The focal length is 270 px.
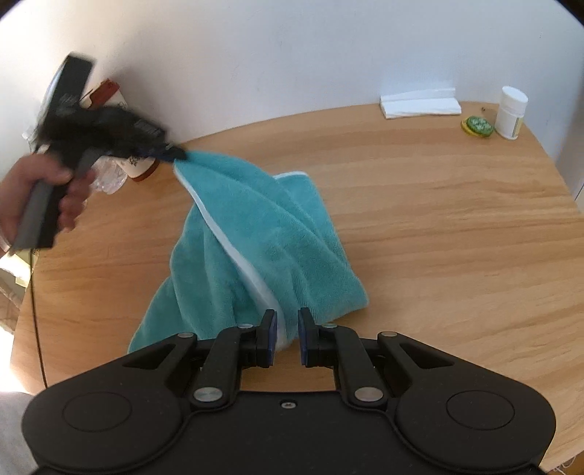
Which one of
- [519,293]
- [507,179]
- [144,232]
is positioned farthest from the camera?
[144,232]

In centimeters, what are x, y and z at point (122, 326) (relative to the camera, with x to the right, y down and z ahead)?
(-20.7, 8.5, 27.1)

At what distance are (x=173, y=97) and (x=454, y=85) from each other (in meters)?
0.436

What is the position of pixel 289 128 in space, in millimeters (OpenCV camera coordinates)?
(-7, -184, 360)

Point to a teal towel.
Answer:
(263, 234)

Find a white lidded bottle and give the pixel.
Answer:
(511, 111)

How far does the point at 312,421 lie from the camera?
4.9 cm

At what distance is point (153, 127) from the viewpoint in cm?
20.7

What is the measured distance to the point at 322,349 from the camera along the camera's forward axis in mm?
95

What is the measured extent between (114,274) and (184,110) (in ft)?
0.910

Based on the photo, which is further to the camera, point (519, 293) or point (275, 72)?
point (275, 72)

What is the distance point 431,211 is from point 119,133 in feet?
0.991

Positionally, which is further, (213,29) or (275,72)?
(275,72)

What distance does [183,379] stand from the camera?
2.80 inches

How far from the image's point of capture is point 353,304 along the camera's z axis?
0.627 ft

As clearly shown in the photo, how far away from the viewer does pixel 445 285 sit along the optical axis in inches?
8.06

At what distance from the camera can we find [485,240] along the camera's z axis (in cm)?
21.2

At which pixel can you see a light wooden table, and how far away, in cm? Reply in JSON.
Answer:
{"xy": [438, 227], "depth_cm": 23.2}

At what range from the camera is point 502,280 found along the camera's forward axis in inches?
7.47

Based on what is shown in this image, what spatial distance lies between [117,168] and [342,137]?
399 mm
